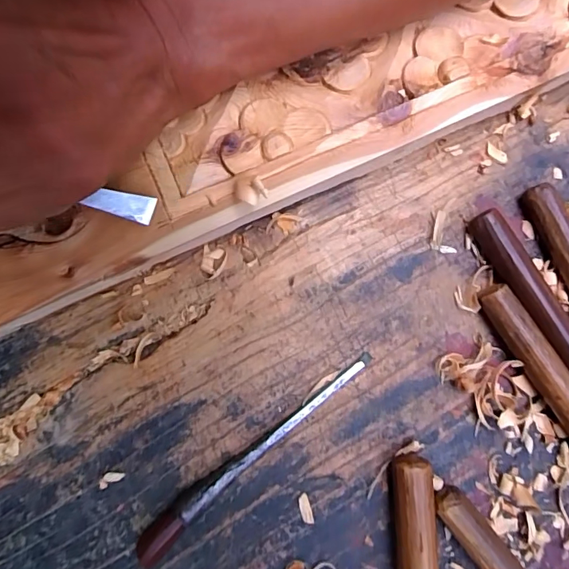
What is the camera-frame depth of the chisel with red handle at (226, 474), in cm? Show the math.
Edges: (138, 563), (363, 353)
True span across the line of sight ≈ 15.5 cm
Apparent span = √((363 − 138)² + (563 − 353)²) = 308 px
Focal length ≈ 450 px
Distance = focal length × true span ÷ apparent span = 450 × 15.5 ÷ 308 = 22.6 cm
